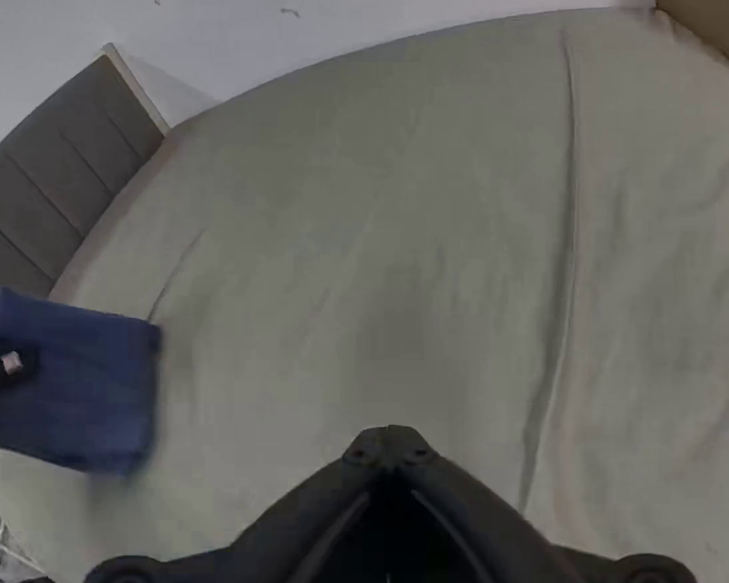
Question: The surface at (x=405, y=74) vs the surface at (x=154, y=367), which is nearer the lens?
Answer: surface at (x=154, y=367)

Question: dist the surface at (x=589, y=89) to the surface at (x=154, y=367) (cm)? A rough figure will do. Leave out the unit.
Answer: 67

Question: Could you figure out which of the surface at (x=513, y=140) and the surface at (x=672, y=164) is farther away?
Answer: surface at (x=513, y=140)

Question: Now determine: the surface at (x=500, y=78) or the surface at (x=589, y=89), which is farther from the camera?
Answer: surface at (x=500, y=78)

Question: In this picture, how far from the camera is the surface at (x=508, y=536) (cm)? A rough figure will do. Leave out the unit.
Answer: 6

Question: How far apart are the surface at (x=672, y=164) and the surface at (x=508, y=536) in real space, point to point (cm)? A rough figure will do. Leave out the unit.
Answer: 42

